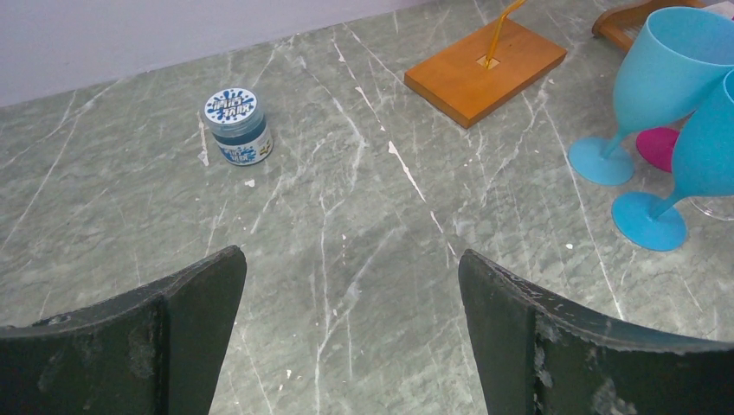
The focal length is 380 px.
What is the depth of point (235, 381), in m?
0.329
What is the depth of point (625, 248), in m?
0.388
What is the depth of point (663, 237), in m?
0.392
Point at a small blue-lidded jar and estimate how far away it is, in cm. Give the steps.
Location: (233, 111)
Opposite edges: (222, 90), (256, 163)
Size in the image = sqrt((256 - 222)^2 + (163 - 90)^2) = 81 px
Physical size: about 9.1 cm
Distance from the camera = focal length * physical size / size in the image = 380 * 9.1 / 81 = 42.7 cm
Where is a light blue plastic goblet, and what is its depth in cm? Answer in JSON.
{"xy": [648, 220], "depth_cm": 40.2}
